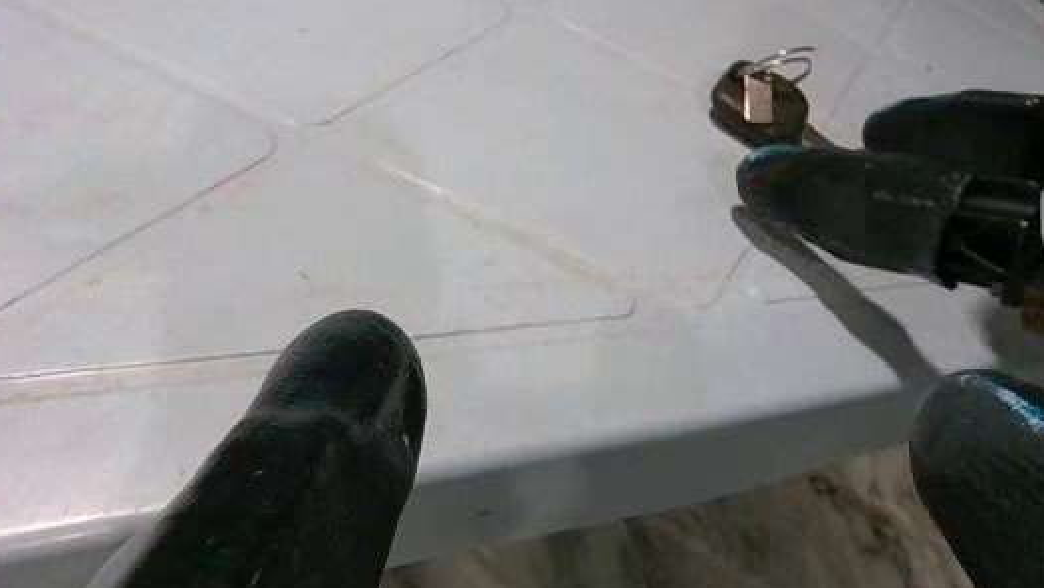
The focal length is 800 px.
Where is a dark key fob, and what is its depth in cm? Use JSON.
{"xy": [759, 108], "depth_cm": 25.9}
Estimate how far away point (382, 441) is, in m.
0.084
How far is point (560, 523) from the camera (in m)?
0.178
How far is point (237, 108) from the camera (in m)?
0.193
